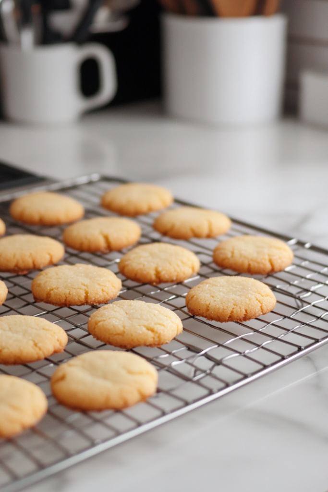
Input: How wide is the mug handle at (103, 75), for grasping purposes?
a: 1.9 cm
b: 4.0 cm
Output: b
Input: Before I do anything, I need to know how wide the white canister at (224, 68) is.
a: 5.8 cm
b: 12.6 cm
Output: b
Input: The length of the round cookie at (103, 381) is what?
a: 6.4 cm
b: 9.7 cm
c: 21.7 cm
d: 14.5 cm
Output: a
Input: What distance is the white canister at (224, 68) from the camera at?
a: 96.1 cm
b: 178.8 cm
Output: a
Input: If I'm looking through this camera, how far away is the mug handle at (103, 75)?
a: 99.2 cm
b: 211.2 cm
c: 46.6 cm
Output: a
